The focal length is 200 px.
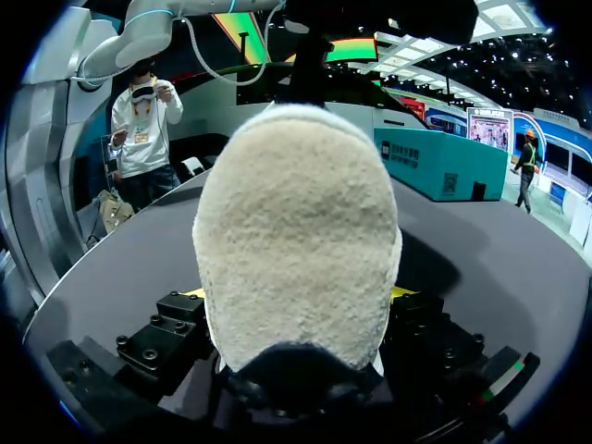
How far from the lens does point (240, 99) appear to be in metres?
2.18

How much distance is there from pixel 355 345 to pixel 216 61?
4.04 meters

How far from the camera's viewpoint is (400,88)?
418.9cm

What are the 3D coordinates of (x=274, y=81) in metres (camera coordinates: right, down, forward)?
(-0.338, -1.705, 2.130)

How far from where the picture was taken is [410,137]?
1.281 feet

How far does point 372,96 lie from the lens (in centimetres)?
220.6

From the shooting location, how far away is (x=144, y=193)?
914mm

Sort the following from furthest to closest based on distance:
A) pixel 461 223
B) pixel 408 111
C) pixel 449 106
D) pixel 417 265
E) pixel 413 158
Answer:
pixel 449 106 → pixel 408 111 → pixel 413 158 → pixel 461 223 → pixel 417 265

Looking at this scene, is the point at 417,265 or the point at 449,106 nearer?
the point at 417,265

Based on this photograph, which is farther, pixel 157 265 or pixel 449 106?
pixel 449 106

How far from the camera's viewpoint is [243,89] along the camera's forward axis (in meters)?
2.14

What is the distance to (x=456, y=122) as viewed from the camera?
390.1 centimetres

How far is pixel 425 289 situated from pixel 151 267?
0.28 meters

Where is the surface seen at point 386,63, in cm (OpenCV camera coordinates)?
(246.4, -428.9, 400.4)

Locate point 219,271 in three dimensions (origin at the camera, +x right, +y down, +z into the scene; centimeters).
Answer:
(-2.3, 1.7, 5.1)

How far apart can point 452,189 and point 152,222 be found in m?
0.58

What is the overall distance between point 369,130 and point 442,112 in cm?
380.4

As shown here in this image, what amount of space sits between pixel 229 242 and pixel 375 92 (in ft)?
9.52

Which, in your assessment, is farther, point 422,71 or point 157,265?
point 422,71

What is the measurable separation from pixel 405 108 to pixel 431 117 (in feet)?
9.19

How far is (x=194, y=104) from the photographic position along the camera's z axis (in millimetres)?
2144

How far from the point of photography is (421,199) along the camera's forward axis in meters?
0.34

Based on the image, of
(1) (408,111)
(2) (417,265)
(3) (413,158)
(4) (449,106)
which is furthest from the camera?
(4) (449,106)
